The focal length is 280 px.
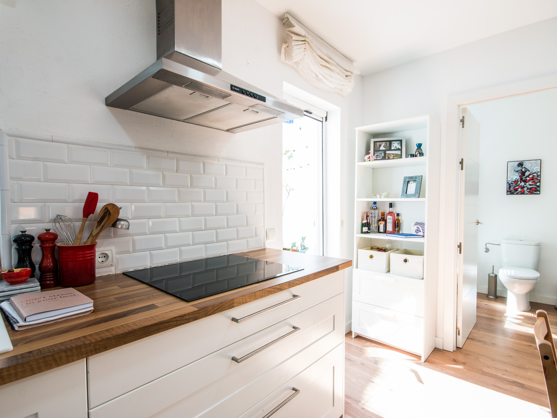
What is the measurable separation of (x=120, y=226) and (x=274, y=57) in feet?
5.09

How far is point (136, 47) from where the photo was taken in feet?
4.29

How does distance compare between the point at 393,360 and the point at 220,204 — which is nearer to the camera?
the point at 220,204

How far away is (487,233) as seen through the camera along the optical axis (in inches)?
153

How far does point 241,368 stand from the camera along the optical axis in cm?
100

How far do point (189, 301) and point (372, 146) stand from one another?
240 centimetres

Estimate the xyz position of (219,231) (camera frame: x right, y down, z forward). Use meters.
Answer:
(-0.35, 0.13, 1.65)

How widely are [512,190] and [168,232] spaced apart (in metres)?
4.18

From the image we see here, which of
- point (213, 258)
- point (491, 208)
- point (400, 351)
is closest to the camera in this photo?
point (213, 258)

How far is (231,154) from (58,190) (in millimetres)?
896

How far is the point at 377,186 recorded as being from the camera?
117 inches

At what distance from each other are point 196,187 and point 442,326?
2.45m

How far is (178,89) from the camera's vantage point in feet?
3.37

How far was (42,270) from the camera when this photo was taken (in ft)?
3.27

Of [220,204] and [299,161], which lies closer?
[220,204]

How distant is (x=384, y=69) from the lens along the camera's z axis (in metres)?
2.86

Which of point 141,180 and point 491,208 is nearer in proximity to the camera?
point 141,180

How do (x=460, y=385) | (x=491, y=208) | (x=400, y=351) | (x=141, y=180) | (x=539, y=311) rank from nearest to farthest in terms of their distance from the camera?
(x=539, y=311)
(x=141, y=180)
(x=460, y=385)
(x=400, y=351)
(x=491, y=208)

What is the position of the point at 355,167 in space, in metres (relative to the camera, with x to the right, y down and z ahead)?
(0.74, -0.40, 2.74)

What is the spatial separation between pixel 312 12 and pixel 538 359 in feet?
10.6

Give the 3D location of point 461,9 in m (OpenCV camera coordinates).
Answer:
(1.25, -1.36, 1.96)

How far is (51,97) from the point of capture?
1.08 meters

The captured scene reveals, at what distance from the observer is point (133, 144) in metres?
1.30
